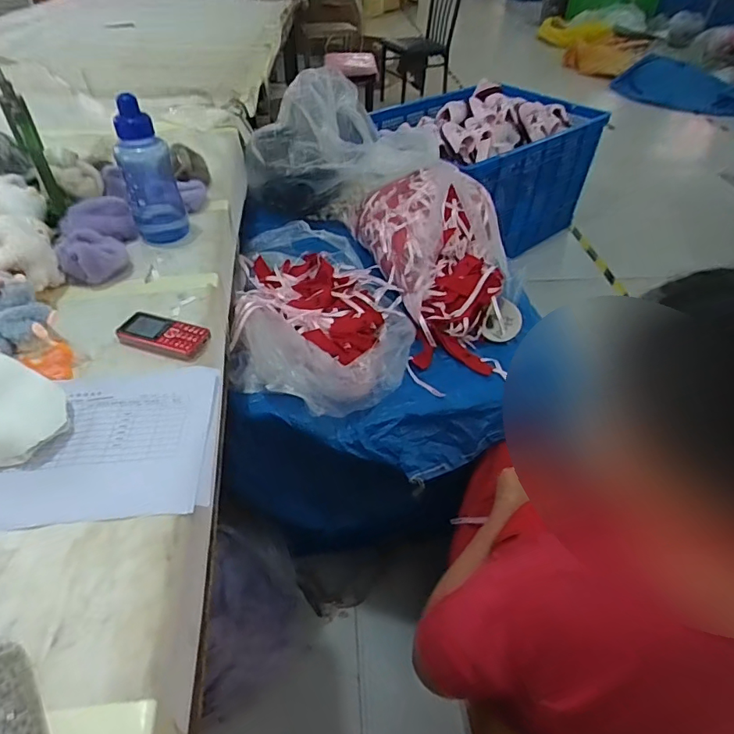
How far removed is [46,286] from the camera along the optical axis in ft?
2.464

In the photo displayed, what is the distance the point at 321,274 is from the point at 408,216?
24.6 cm

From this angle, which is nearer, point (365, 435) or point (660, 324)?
point (660, 324)

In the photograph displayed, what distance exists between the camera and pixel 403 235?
3.417 ft

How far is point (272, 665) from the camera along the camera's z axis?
920 millimetres

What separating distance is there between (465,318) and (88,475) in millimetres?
683

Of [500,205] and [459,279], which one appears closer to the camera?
[459,279]

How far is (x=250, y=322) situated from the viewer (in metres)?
0.906

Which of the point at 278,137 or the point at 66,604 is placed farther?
the point at 278,137

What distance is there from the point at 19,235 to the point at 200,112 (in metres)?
0.742

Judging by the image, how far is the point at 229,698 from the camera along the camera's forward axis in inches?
33.44

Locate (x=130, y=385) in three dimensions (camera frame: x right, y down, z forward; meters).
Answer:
(-0.307, 0.024, 0.633)

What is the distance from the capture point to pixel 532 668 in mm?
434

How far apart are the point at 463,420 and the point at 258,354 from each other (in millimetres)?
376

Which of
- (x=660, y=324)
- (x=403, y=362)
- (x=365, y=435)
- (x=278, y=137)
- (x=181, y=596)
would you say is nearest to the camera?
(x=660, y=324)

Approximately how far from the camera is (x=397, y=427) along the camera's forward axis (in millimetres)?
807

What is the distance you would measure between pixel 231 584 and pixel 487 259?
0.836 m

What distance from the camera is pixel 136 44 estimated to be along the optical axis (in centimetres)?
166.0

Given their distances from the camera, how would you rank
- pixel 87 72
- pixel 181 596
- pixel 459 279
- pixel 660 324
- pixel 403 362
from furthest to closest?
1. pixel 87 72
2. pixel 459 279
3. pixel 403 362
4. pixel 181 596
5. pixel 660 324

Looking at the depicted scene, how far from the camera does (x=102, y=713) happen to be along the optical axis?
0.384 m

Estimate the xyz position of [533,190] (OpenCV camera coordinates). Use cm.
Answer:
(64.1, -68.1, 187.2)

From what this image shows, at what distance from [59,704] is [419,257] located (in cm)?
88.5

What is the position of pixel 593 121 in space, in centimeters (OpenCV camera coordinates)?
(83.2, -90.4, 179.1)
